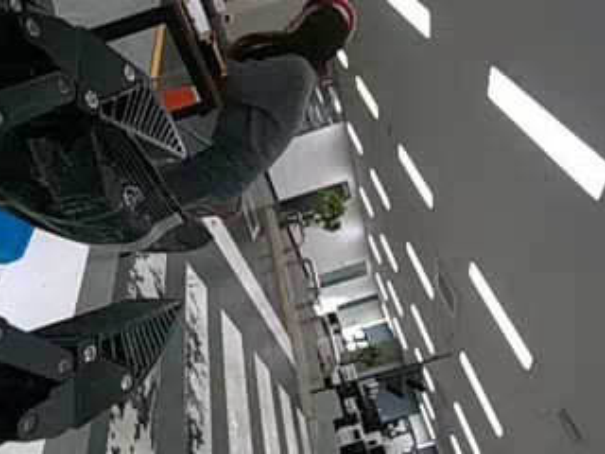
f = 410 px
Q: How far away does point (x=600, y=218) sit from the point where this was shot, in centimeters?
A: 237.3 centimeters.
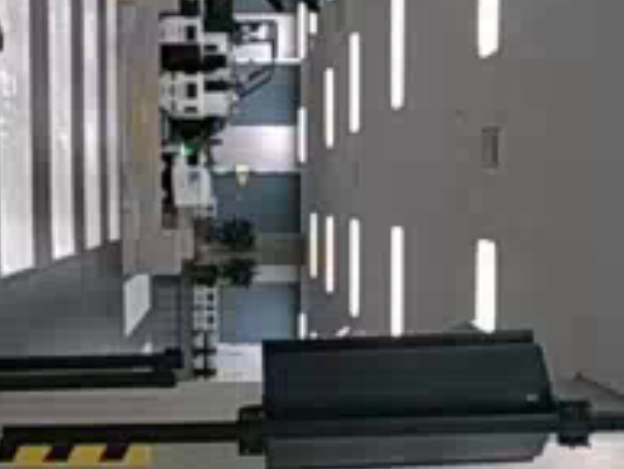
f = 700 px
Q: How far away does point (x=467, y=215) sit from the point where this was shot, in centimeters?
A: 500.6 centimeters.
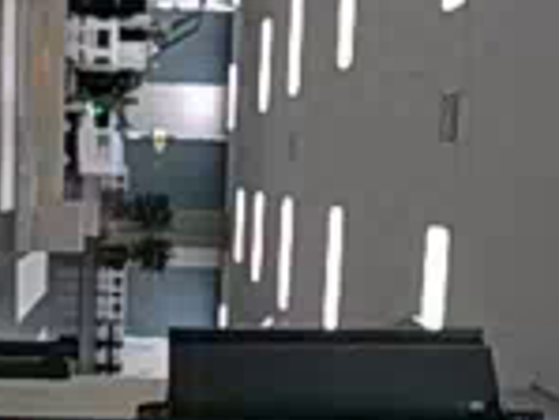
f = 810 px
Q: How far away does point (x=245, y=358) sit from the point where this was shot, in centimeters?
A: 175.2 centimeters.
